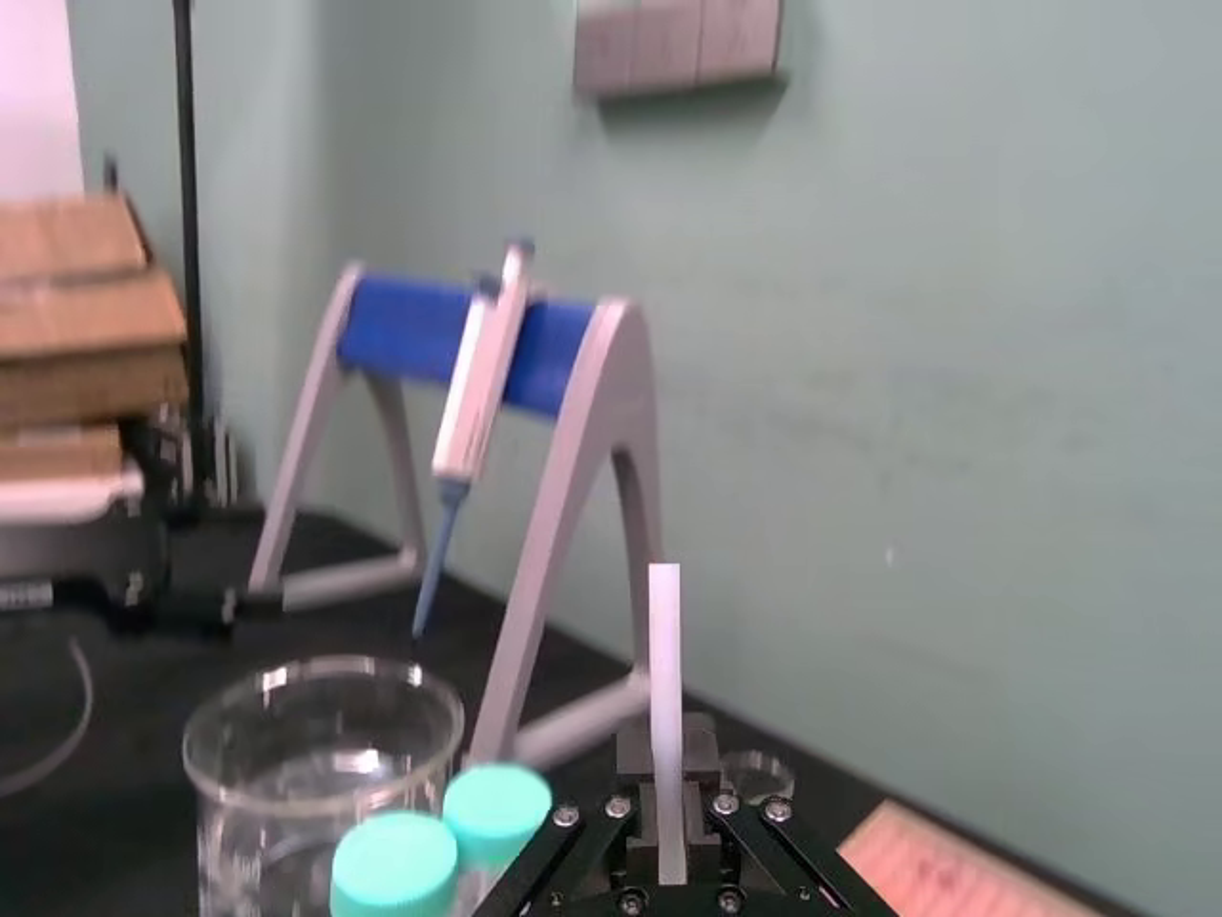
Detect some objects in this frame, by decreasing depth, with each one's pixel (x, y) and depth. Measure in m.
- brown cardboard box: [90, 331]; 1.497 m
- brown cardboard box: [46, 453]; 1.471 m
- white wall switch: [604, 39]; 0.802 m
- white wall switch: [667, 37]; 0.749 m
- white wall switch: [741, 39]; 0.697 m
- white pipette: [497, 310]; 0.432 m
- small clear glass container: [755, 776]; 0.387 m
- clear glass beaker: [296, 755]; 0.298 m
- tube with turquoise cap: [491, 812]; 0.225 m
- tube with turquoise cap: [403, 864]; 0.202 m

